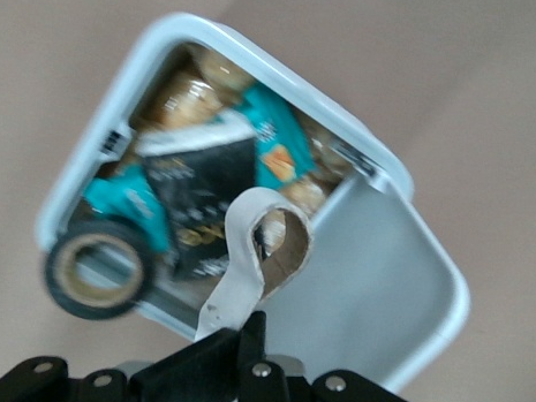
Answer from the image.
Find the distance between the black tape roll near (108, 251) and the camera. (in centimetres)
23.8 cm.
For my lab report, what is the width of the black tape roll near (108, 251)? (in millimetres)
54 mm.
